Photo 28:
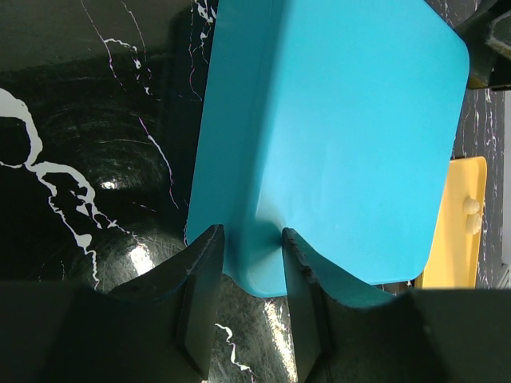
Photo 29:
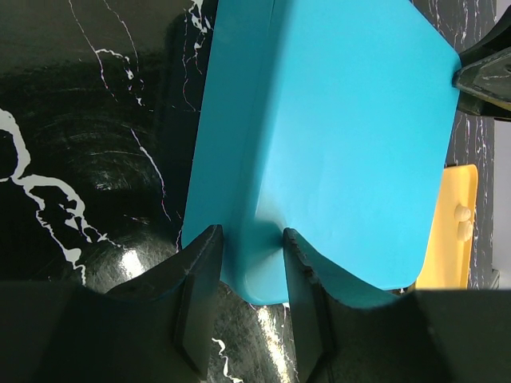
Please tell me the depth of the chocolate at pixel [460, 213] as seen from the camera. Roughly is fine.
49 cm
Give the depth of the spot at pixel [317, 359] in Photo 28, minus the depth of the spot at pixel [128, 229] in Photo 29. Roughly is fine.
-9 cm
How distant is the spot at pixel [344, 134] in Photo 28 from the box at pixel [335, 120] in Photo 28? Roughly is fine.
1 cm
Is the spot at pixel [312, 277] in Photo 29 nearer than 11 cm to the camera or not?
Yes
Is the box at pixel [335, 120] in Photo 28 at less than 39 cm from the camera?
Yes
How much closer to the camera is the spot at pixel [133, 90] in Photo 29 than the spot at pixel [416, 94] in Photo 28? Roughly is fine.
4 cm
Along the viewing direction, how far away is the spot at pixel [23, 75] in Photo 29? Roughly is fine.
13 cm
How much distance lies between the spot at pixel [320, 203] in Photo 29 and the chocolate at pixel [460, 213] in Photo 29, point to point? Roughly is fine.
44 cm
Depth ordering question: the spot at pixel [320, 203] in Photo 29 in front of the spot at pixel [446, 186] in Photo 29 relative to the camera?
Yes
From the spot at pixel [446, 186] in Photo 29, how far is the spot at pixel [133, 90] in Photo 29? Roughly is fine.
45 cm
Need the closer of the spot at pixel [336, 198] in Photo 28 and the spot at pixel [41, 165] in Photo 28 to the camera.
The spot at pixel [41, 165] in Photo 28
